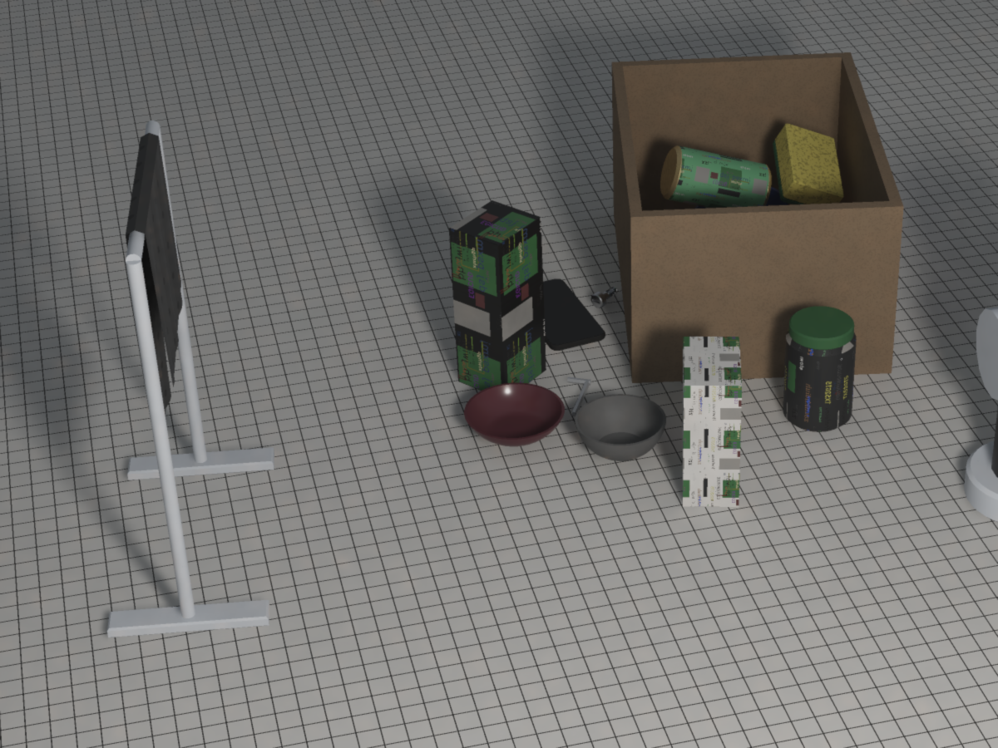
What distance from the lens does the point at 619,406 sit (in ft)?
7.86

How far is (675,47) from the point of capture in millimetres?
3240

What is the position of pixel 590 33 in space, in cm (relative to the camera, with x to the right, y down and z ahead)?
(14.1, -52.4, 329.5)

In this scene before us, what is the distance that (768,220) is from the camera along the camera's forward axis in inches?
93.13

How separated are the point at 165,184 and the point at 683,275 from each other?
609 mm

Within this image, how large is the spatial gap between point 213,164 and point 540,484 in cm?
89.4

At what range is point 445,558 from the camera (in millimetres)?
2223

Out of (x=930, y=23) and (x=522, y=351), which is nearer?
(x=522, y=351)

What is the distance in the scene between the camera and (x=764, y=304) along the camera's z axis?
95.48 inches

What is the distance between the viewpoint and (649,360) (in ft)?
8.09

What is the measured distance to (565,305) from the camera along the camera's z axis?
261.6cm

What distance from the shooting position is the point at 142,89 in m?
3.19

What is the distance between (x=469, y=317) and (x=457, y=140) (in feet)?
2.09

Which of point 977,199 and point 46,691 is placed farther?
point 977,199

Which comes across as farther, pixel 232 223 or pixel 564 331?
pixel 232 223

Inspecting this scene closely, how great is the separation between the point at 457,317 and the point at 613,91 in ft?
1.37

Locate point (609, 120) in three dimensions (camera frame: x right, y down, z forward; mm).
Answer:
(157, -361, 3048)
